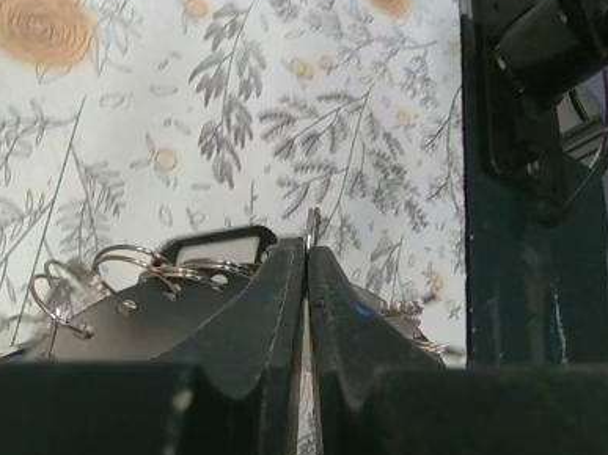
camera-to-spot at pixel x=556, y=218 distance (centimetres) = 38.2
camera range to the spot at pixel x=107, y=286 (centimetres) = 22.2
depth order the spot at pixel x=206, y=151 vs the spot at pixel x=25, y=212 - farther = spot at pixel x=206, y=151
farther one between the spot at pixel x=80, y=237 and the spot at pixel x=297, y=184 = spot at pixel x=297, y=184
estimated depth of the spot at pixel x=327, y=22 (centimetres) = 34.6
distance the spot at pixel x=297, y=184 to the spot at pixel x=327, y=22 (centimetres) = 11.2
